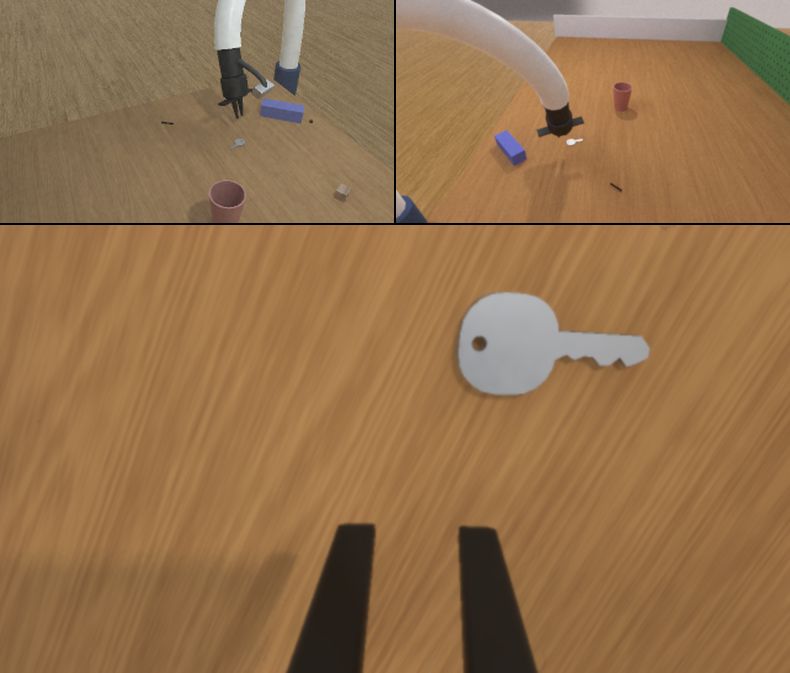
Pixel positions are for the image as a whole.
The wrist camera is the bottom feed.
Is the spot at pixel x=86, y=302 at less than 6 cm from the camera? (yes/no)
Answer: No.
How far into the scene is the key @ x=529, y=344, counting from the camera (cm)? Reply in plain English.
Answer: Seen from the camera, the key @ x=529, y=344 lies at a depth of 14 cm.
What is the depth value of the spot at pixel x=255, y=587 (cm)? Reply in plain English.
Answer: In camera coordinates, the spot at pixel x=255, y=587 has a depth of 17 cm.
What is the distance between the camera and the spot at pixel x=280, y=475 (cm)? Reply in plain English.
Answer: Relative to the camera, the spot at pixel x=280, y=475 sits at a depth of 15 cm.
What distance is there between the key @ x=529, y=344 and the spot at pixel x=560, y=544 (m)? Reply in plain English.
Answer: A straight line from the key @ x=529, y=344 to the spot at pixel x=560, y=544 would be 0.06 m long.
